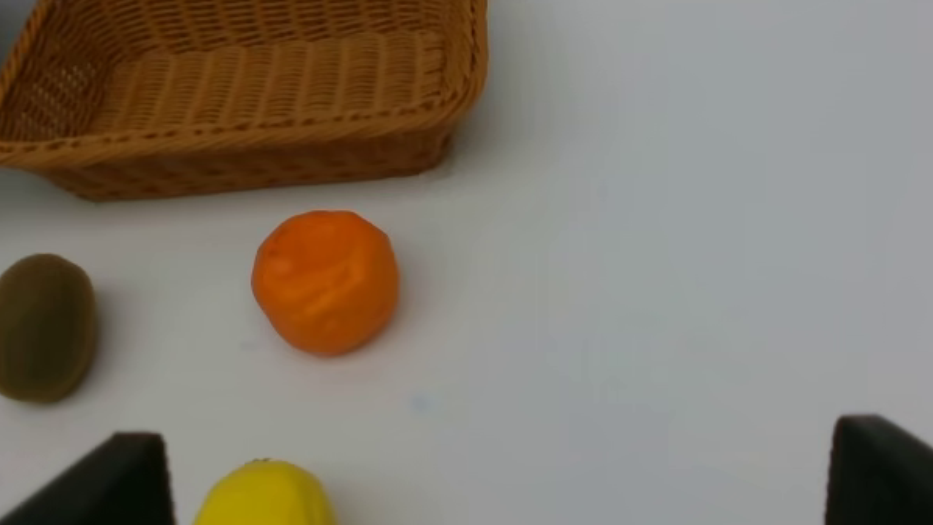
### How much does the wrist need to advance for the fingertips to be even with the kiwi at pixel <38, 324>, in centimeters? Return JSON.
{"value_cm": 32.0}

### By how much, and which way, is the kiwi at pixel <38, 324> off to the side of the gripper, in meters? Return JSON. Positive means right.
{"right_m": -0.204}

